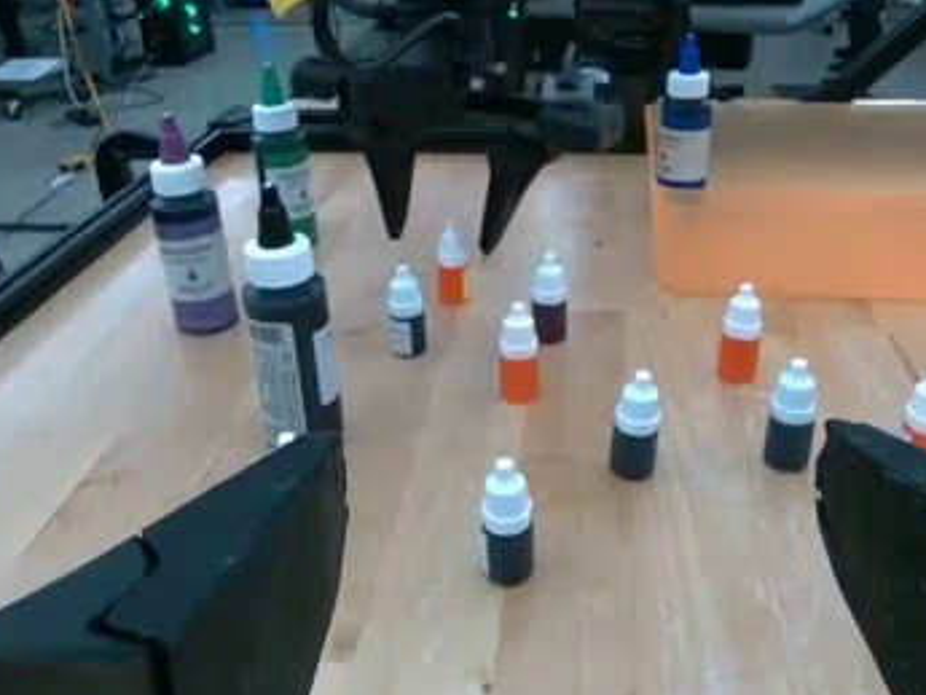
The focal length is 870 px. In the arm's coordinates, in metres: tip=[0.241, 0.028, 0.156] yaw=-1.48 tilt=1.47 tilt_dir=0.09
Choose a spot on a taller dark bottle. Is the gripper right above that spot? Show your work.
Taller dark bottle: at (285, 328)
Spot straight below the gripper: below the image
Error right in the image: about -0.099 m
Error up in the image: about 0.227 m
Image right, in the arm's axes = (cos(yaw), sin(yaw)) = (cos(-1.48), sin(-1.48)) = (0.091, -0.996)
Image up, in the arm's axes = (-sin(yaw), cos(yaw)) = (0.996, 0.091)
Move = error right * image right + error up * image up = -0.099 * (0.091, -0.996) + 0.227 * (0.996, 0.091) = (0.217, 0.119) m
New position = tip + move = (0.241, 0.028) + (0.217, 0.119) = (0.458, 0.147) m
Distance to move = sqrt(0.217^2 + 0.119^2) = 0.247 m
Lined up (within 0.02 m)? 0.247 >= 0.02, so no
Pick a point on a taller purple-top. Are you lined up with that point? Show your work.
Taller purple-top: at (189, 232)
Spot straight below the gripper: below the image
Error right in the image: about -0.174 m
Error up in the image: about 0.339 m
Image right, in the arm's axes = (cos(yaw), sin(yaw)) = (cos(-1.48), sin(-1.48)) = (0.091, -0.996)
Image up, in the arm's axes = (-sin(yaw), cos(yaw)) = (0.996, 0.091)
Move = error right * image right + error up * image up = -0.174 * (0.091, -0.996) + 0.339 * (0.996, 0.091) = (0.322, 0.204) m
New position = tip + move = (0.241, 0.028) + (0.322, 0.204) = (0.563, 0.232) m
Distance to move = sqrt(0.322^2 + 0.204^2) = 0.381 m
Lined up (within 0.02 m)? 0.381 >= 0.02, so no
